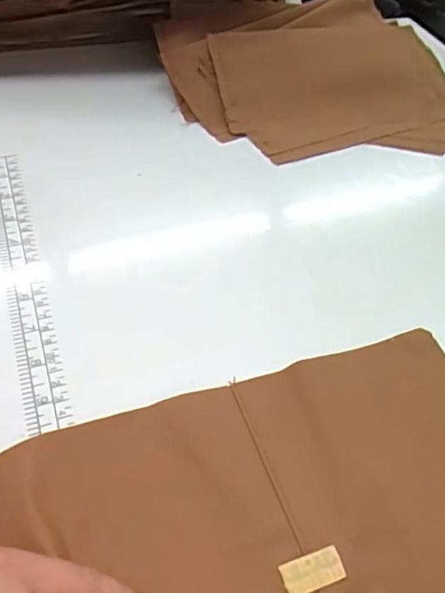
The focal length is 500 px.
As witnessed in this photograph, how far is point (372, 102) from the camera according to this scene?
0.478 meters

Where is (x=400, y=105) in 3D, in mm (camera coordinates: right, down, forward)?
(168, -178, 480)

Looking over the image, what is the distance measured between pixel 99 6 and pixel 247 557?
18.41 inches

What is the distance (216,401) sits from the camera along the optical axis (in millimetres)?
272

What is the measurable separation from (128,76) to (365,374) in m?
0.368

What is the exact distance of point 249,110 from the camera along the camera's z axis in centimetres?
44.9

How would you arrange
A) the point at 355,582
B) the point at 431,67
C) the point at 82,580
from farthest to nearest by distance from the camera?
the point at 431,67 → the point at 355,582 → the point at 82,580

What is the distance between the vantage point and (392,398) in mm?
280

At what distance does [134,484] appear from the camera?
24.5 cm

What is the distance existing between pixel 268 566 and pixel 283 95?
0.384m

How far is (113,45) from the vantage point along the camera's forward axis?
0.536 metres

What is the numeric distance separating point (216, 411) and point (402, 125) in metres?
0.343

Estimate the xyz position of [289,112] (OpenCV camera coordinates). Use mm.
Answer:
(59, -161, 452)

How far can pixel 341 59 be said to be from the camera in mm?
491

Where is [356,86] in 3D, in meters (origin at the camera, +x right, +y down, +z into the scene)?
(0.127, -0.198, 0.486)

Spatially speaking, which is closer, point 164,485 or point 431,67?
point 164,485

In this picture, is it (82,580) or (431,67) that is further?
(431,67)

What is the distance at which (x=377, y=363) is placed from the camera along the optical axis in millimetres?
294

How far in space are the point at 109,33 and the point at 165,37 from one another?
75 mm

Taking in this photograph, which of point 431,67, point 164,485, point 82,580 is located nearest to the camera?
point 82,580

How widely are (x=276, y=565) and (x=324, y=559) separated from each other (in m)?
0.022

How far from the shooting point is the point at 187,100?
467 millimetres

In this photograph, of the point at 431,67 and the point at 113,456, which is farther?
the point at 431,67
